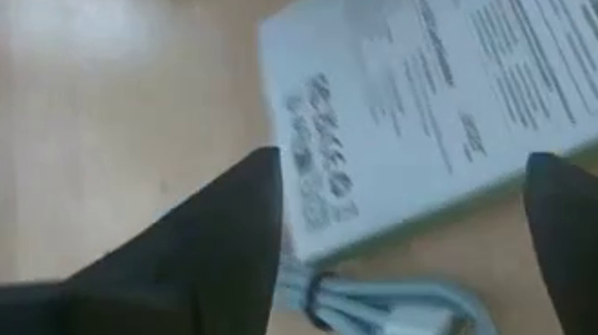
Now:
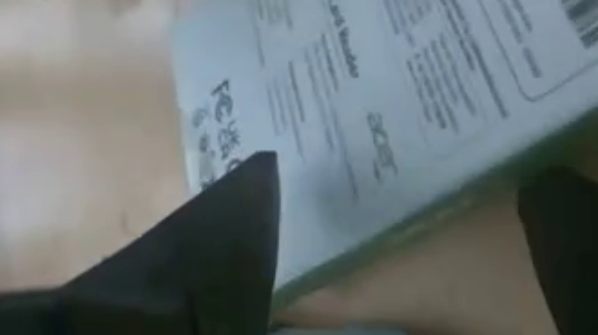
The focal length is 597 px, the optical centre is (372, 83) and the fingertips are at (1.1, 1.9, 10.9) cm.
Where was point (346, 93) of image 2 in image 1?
[442, 95]
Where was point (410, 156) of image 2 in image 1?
[497, 145]
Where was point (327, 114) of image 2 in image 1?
[423, 109]
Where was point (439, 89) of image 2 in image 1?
[522, 100]
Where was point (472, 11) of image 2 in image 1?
[551, 51]
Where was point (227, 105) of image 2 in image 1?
[324, 96]
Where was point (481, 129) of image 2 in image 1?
[554, 130]
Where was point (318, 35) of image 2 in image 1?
[416, 50]
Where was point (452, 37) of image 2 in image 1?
[534, 66]
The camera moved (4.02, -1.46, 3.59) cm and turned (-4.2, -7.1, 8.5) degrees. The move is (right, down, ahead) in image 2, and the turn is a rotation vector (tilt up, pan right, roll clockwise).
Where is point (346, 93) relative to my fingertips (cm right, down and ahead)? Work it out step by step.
Same point in image 1: (442, 95)
Lens distortion: small
With the camera's turn undone = (442, 95) rotated by (4.2, 7.1, -8.5) degrees = (516, 35)
Shift in x = 516 − 346 = 170 px
Pixels from centre = 516 − 372 = 144 px
Depth = (focal length × move right − pixels from centre × move ahead) / shift = (597 × 4.02 − 144 × 3.59) / 170 = (2399.94 − 516.96) / 170 = 1882.98 / 170 = 11.1 cm
Right of the camera = (x − centre x) × depth / focal length = (346 − 372) × 11.1 / 597 = -0.5 cm
Down from the camera = (y − centre y) × depth / focal length = (93 − 83) × 11.1 / 597 = 0.2 cm
From the fingertips = (right, down, depth) − fingertips = (-0.5, 0.2, 11.1) − (1.1, 1.9, 10.9) = (-1.6, -1.7, 0.2) cm
Between the fingers? maybe
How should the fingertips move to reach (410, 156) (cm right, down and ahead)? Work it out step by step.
Same point in image 1: (497, 145)
Lens distortion: small
With the camera's turn undone = (497, 145) rotated by (4.2, 7.1, -8.5) degrees = (581, 77)
Shift in x = 581 − 410 = 171 px
Pixels from centre = 581 − 372 = 209 px
Depth = (focal length × move right − pixels from centre × move ahead) / shift = (597 × 4.02 − 209 × 3.59) / 171 = (2399.94 − 750.31) / 171 = 1649.63 / 171 = 9.6 cm
Right of the camera = (x − centre x) × depth / focal length = (410 − 372) × 9.6 / 597 = 0.6 cm
Down from the camera = (y − centre y) × depth / focal length = (156 − 83) × 9.6 / 597 = 1.2 cm
From the fingertips = (right, down, depth) − fingertips = (0.6, 1.2, 9.6) − (1.1, 1.9, 10.9) = (-0.5, -0.7, -1.3) cm
Between the fingers? maybe
